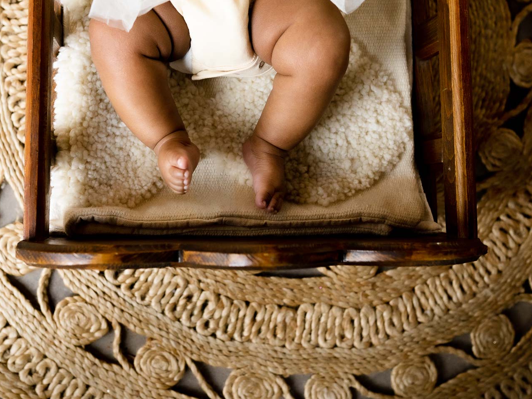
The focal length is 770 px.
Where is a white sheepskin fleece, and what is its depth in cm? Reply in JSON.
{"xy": [223, 133], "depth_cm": 72.8}
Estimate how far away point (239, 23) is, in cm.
66.6
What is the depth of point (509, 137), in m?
0.824
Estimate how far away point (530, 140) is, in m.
0.826
